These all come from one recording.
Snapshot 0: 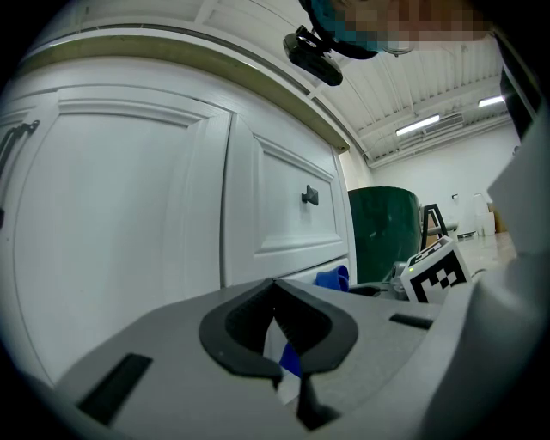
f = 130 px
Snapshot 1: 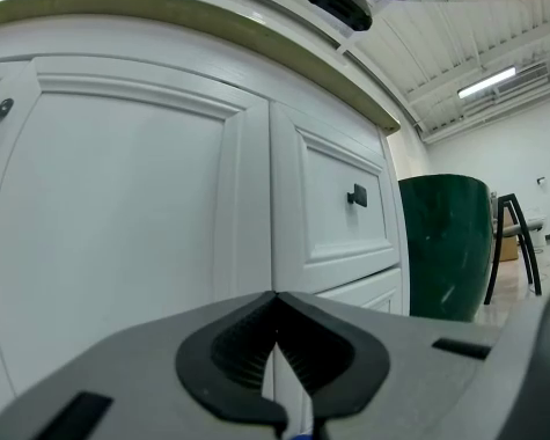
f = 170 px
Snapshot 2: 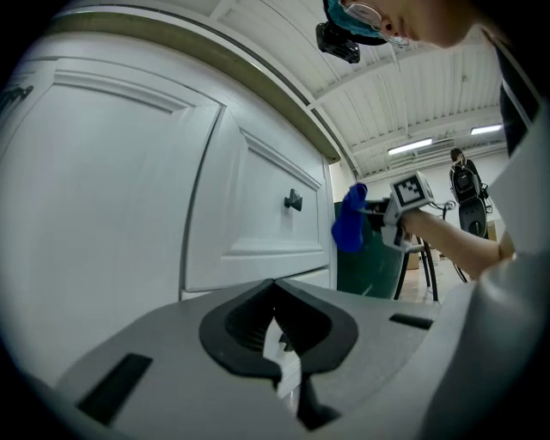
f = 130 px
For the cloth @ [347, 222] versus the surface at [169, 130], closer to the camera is the surface at [169, 130].
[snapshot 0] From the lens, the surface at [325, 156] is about 307 mm away.
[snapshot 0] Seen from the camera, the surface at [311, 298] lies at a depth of 73 mm.
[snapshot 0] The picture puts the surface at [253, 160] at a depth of 163 mm.
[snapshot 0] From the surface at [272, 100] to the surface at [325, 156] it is 185 mm.
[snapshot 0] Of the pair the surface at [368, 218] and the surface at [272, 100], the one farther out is the surface at [368, 218].
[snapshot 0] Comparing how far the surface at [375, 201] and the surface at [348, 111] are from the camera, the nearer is the surface at [375, 201].
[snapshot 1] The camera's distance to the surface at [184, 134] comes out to 139 mm.
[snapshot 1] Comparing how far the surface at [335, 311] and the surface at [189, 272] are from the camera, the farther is the surface at [189, 272].
